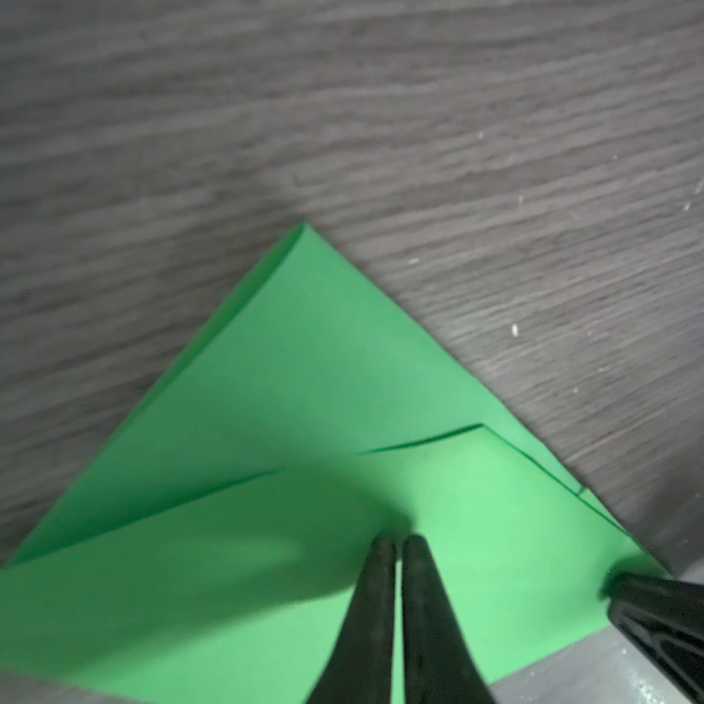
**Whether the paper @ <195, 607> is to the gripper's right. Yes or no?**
no

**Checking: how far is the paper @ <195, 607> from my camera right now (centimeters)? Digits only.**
7.9

